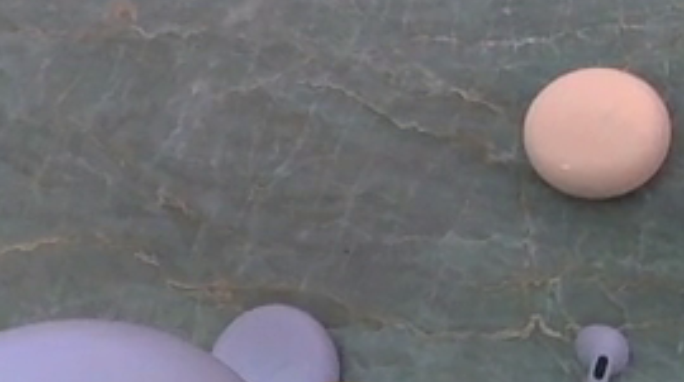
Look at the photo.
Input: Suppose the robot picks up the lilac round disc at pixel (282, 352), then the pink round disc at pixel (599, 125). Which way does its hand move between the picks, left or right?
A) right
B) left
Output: A) right
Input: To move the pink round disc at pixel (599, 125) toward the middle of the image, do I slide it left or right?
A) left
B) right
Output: A) left
